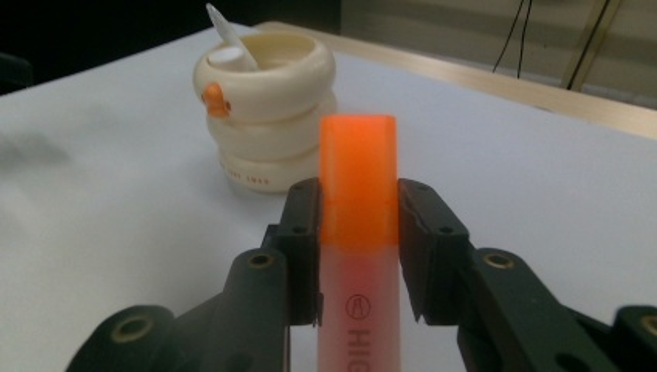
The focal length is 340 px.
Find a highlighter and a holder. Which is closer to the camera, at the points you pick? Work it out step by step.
Highlighter: pixel (357, 233), depth ≈ 8.5 cm
Holder: pixel (264, 109), depth ≈ 21.4 cm
Depths: 8.5 < 21.4
Closer to the camera: highlighter
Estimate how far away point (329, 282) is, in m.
0.085
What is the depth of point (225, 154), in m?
0.259
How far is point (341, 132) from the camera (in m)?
0.088
